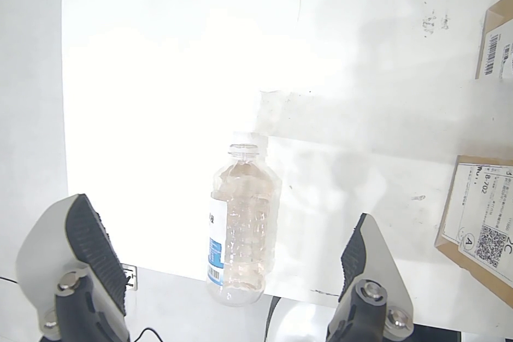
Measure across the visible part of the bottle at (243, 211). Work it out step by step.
True size ~ 18.0 cm
Opposite edges: (235, 305), (250, 134)
Size in the image = sqrt((250 - 235)**2 + (305 - 134)**2) = 172 px
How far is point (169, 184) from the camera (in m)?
0.322
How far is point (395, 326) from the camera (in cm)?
8.6
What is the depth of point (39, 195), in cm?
110.0
